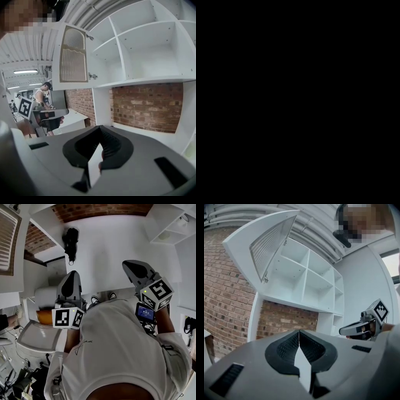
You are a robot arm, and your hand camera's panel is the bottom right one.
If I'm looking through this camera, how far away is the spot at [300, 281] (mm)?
513 millimeters.

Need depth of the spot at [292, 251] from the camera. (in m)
0.573 meters.

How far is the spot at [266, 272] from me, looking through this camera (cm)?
27.7 centimeters.

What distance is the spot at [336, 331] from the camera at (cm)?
74.9 centimeters.

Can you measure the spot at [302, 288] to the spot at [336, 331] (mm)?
787 millimeters.

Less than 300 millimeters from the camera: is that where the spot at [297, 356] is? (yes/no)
No.

